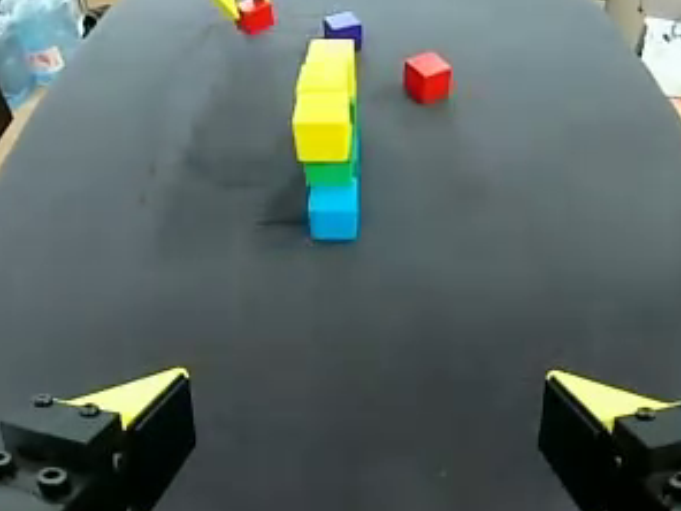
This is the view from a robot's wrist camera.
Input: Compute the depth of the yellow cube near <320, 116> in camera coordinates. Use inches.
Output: 10.9 inches
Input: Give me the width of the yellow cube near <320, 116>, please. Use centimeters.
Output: 3.3 centimeters
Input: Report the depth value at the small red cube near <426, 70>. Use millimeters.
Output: 410 millimeters
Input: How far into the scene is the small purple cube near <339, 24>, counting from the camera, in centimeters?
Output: 46.3 centimeters
